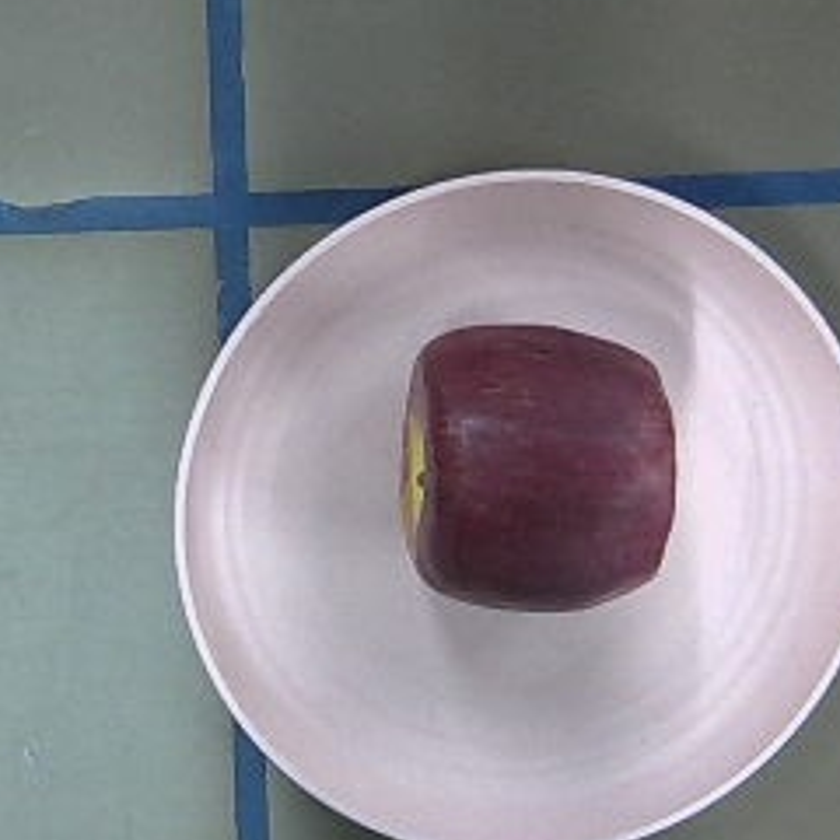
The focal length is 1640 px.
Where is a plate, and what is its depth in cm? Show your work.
Location: (474, 733)
Opposite edges: (278, 764), (775, 267)
Apparent size = √((775 − 278)² + (764 − 267)²) = 703 px
True size ≈ 19.5 cm
Depth = focal length × true size ÷ apparent size = 1640 × 19.5 ÷ 703 = 45.5 cm
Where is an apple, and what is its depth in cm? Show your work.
Location: (537, 428)
Opposite edges: (539, 327), (539, 610)
Apparent size = 610 − 327 = 283 px
True size ≈ 7.2 cm
Depth = focal length × true size ÷ apparent size = 1640 × 7.2 ÷ 283 = 41.7 cm
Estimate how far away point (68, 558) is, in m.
0.480
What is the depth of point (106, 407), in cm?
47.2
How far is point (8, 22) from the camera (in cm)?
45.2
